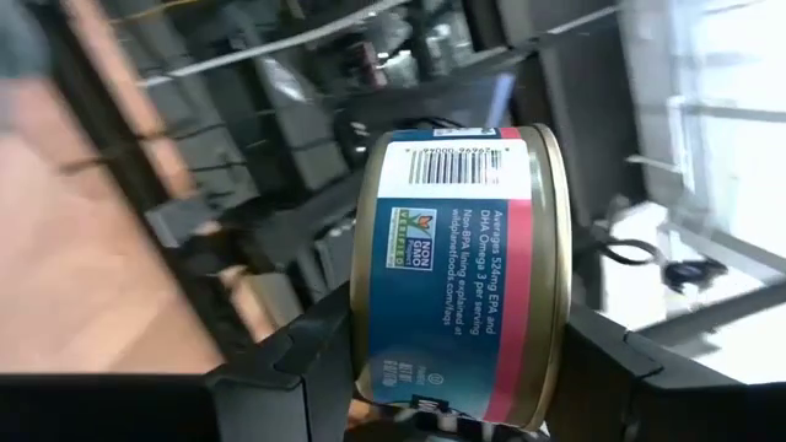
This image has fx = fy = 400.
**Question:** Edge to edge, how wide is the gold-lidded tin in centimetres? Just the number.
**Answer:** 4.6

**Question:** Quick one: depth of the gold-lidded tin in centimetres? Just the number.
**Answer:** 8.3

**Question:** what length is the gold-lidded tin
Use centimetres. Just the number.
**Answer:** 6.8

